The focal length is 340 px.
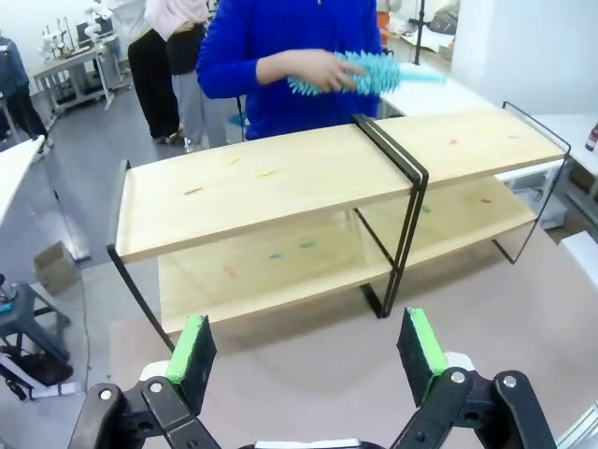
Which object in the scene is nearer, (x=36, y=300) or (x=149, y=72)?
(x=36, y=300)

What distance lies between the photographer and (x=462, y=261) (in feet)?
2.55

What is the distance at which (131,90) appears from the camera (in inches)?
167.04

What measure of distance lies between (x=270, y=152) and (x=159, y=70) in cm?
269.1

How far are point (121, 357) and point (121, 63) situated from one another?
5.16m

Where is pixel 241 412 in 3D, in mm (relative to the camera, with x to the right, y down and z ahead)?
(-104, 327, 545)

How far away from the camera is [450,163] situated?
48.2 cm

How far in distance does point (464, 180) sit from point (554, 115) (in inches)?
71.73

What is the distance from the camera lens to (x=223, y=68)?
0.69 metres

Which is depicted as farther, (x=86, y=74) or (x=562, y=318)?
(x=86, y=74)

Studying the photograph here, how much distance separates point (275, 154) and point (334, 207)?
141 millimetres

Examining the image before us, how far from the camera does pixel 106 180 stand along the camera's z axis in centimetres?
260.4

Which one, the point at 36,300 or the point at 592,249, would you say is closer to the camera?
the point at 592,249

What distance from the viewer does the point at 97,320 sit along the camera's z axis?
158.0 cm

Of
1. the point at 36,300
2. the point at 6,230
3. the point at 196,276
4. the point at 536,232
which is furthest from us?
the point at 6,230

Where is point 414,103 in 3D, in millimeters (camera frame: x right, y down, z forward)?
(525, -576, 1418)

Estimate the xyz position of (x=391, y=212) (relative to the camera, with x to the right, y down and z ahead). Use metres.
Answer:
(0.189, -0.035, 0.676)

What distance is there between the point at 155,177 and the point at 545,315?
0.87 m

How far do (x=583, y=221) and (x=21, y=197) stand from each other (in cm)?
481.3

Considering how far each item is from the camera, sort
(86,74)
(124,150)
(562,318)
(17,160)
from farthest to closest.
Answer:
(86,74)
(124,150)
(17,160)
(562,318)

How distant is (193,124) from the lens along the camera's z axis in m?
2.57

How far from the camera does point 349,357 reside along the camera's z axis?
2.035 ft

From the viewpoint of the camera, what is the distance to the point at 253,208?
1.381 feet
